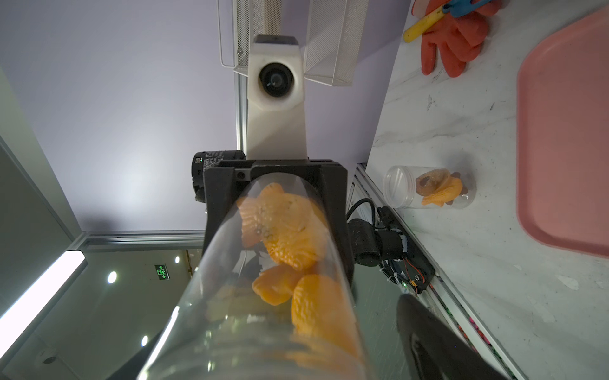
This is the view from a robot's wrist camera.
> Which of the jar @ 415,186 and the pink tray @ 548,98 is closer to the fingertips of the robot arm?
the jar
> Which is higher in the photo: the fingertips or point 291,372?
the fingertips
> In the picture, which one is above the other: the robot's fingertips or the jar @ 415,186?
the jar @ 415,186
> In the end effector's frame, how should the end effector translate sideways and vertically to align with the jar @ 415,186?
17.6 cm to the right, then 6.1 cm down
